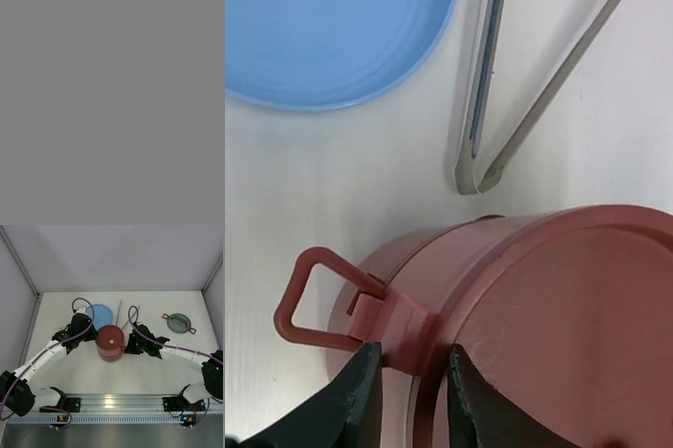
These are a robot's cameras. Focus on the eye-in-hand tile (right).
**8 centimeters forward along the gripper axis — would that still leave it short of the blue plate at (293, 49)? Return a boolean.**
true

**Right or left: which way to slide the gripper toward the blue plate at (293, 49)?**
left

